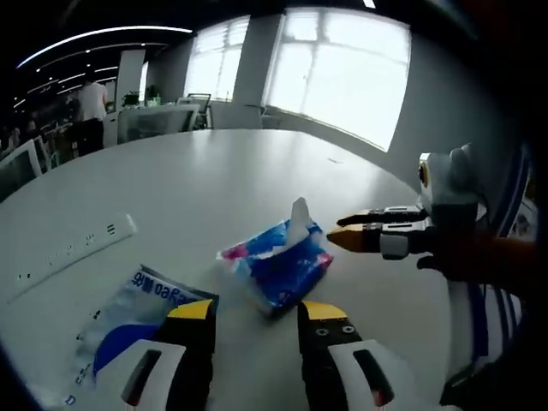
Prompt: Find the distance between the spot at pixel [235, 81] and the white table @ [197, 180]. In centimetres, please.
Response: 305.9 centimetres.

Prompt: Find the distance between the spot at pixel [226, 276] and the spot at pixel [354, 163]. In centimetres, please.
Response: 86.3 centimetres.

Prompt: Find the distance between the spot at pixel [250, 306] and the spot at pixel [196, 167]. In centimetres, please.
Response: 37.9 centimetres.

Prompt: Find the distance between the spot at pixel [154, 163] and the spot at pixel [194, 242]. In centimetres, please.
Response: 34.3 centimetres.

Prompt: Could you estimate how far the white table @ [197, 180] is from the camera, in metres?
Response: 0.385 metres.

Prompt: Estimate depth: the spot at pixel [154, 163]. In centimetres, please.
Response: 43.2 centimetres.

